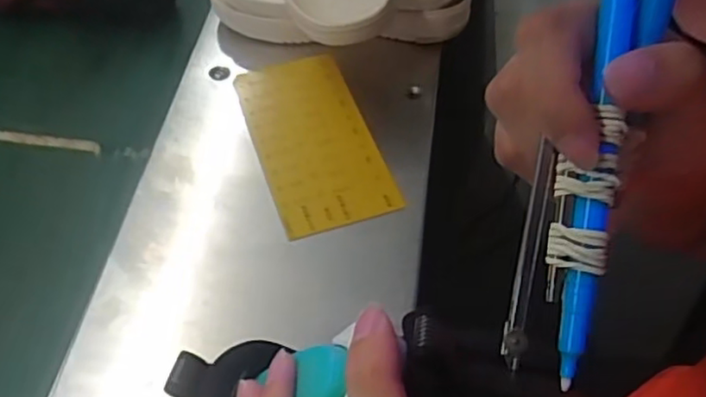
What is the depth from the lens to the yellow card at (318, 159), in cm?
56.9
